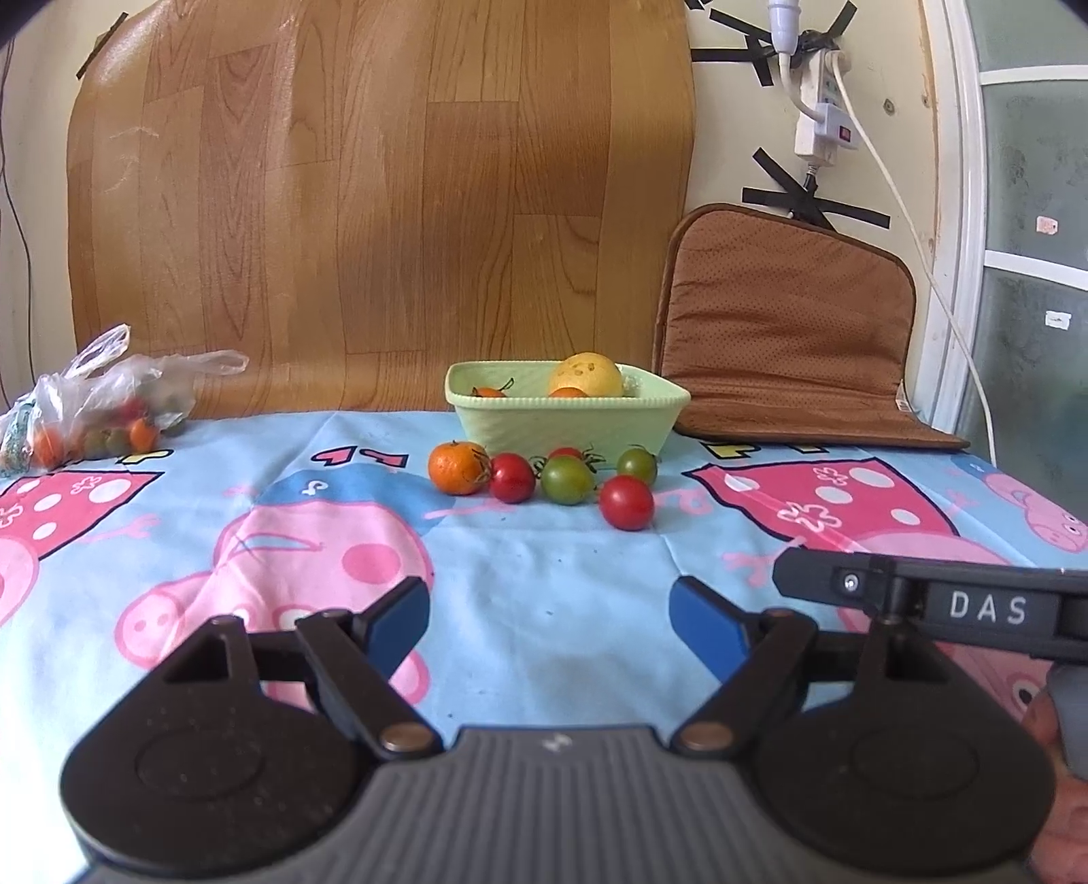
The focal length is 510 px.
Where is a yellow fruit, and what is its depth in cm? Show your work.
Location: (587, 373)
Edge pixels: (551, 374), (621, 374)
Span in pixels = 621 - 551 = 70 px
Real span ~ 6.1 cm
Distance = focal length * real span / span in pixels = 510 * 6.1 / 70 = 44.4 cm
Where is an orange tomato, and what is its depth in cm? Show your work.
Location: (457, 466)
Edge pixels: (459, 441), (459, 496)
Span in pixels = 496 - 441 = 55 px
Real span ~ 3.3 cm
Distance = focal length * real span / span in pixels = 510 * 3.3 / 55 = 30.6 cm
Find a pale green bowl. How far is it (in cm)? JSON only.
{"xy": [568, 417], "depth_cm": 32.3}
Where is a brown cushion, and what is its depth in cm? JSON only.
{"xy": [789, 326], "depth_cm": 52.5}
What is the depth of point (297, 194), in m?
0.412
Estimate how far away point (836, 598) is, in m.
0.143
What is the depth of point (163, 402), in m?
0.373
